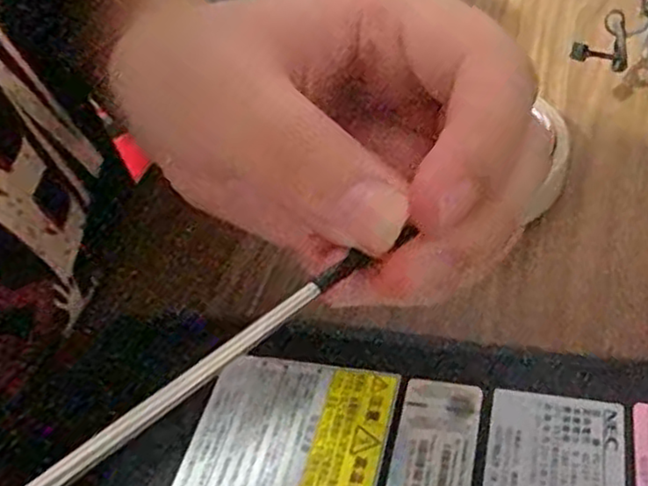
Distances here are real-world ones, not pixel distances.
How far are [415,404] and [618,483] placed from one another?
0.062 metres

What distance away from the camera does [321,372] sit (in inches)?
8.53

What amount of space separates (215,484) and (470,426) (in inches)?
2.84

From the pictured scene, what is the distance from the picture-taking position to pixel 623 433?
0.186 meters

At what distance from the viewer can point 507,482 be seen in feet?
0.603

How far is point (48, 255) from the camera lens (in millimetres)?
239

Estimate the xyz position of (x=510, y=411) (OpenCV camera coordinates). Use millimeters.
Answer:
(56, 50, 196)

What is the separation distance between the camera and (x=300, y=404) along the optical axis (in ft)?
0.692

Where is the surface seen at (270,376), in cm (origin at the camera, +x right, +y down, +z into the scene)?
(-1.4, 4.1, 22.0)

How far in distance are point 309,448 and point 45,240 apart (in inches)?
4.21

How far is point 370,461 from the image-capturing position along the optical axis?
0.642ft

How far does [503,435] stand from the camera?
0.192 m

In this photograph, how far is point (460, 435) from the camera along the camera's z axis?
196mm

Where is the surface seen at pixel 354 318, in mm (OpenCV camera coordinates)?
(12, 25, 233)

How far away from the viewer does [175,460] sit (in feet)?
0.681
